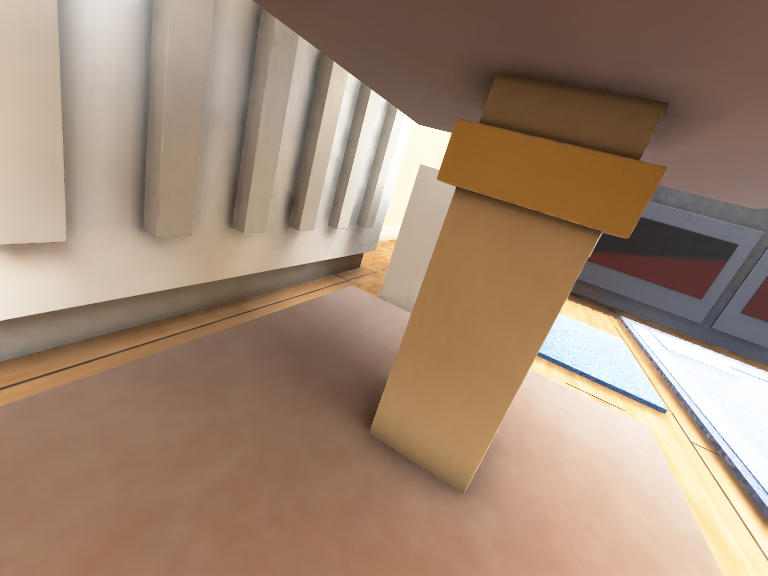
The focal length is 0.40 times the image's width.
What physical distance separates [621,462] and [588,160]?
46.5cm

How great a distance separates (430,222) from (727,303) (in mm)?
1540

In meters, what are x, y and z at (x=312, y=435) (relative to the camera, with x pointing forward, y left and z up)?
(0.359, 0.078, -0.162)

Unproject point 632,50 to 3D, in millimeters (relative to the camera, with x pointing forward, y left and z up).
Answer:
(174, -132, 126)

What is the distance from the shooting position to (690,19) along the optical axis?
0.139 metres

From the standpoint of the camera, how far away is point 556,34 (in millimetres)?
181

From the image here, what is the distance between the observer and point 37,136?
0.975 ft

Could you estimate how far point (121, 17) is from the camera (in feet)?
1.115

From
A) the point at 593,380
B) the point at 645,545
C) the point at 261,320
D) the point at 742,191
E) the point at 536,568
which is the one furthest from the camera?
the point at 593,380

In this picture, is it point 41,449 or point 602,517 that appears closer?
point 41,449

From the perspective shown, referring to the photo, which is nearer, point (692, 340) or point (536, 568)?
point (536, 568)

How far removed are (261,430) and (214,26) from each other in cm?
49.9

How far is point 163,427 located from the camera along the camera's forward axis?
316 mm

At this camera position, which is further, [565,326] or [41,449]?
[565,326]

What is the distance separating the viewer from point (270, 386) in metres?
0.409

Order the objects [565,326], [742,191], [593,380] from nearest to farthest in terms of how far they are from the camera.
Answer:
[742,191]
[593,380]
[565,326]

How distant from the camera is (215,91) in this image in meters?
0.452

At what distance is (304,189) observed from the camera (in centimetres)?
64.8

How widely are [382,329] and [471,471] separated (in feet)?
1.111

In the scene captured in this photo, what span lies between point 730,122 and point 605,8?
0.151m

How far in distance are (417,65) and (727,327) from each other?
74.39 inches

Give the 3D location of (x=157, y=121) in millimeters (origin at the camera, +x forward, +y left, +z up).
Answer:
(384, 266, 195)

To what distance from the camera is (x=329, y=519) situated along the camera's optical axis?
28.2cm
